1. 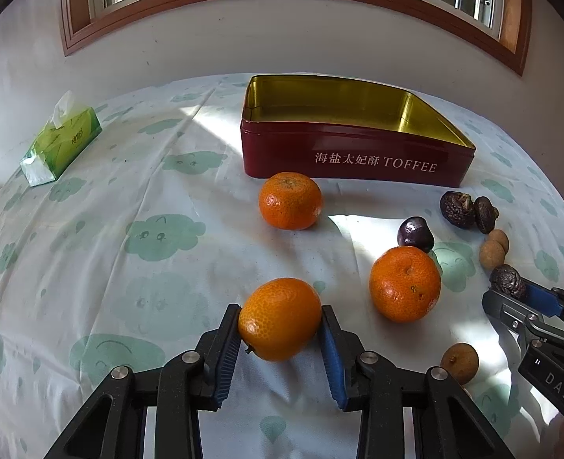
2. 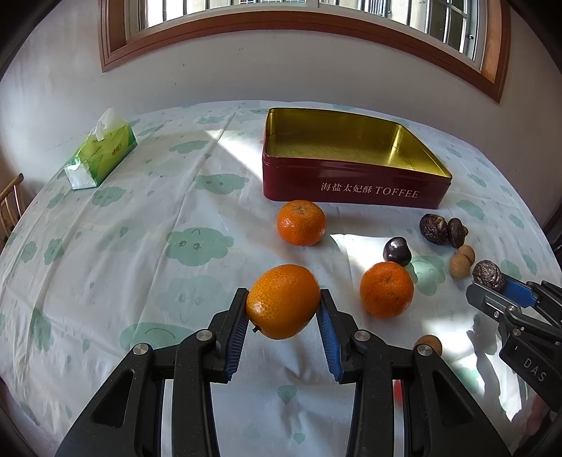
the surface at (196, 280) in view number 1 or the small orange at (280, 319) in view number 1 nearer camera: The small orange at (280, 319) in view number 1.
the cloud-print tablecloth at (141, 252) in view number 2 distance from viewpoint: 0.177m.
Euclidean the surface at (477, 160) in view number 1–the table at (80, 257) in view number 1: 0.492m.
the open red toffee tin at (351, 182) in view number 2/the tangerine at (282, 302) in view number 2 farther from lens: The open red toffee tin.
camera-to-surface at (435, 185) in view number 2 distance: 0.202m.
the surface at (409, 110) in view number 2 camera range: 0.545m.
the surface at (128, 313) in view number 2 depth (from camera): 0.137m.
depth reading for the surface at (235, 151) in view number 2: 0.296m.
